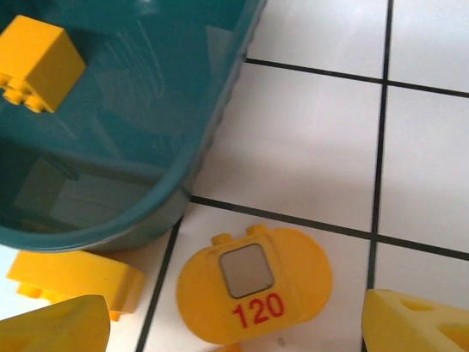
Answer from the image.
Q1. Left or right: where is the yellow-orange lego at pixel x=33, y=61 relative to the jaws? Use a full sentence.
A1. The yellow-orange lego at pixel x=33, y=61 is positioned to the gripper's left.

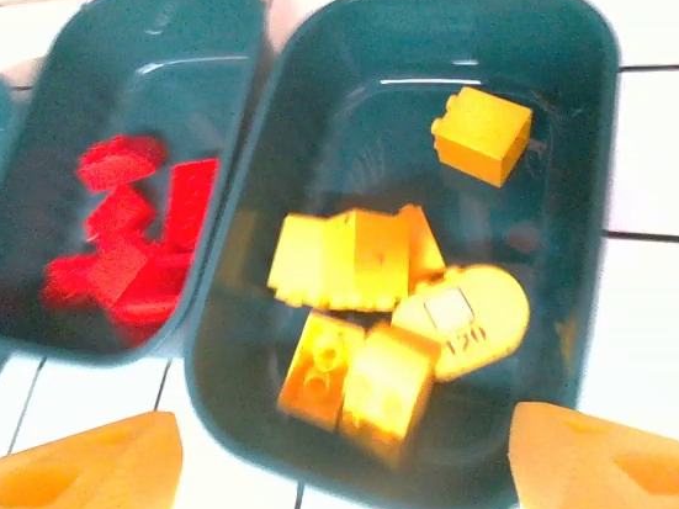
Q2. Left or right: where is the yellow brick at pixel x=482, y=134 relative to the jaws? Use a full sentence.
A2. The yellow brick at pixel x=482, y=134 is positioned to the gripper's right.

